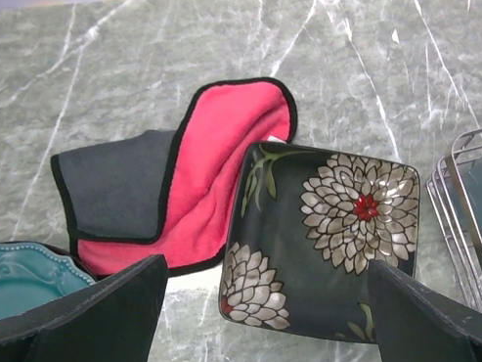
whats the distance gripper tips -> the blue plate seen at (x=19, y=277) It's 33.8 centimeters.
whats the distance gripper tips -> the red-pink cloth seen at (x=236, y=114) It's 29.7 centimeters.
whats the distance gripper tips -> the square flowered plate seen at (x=318, y=212) It's 27.2 centimeters.
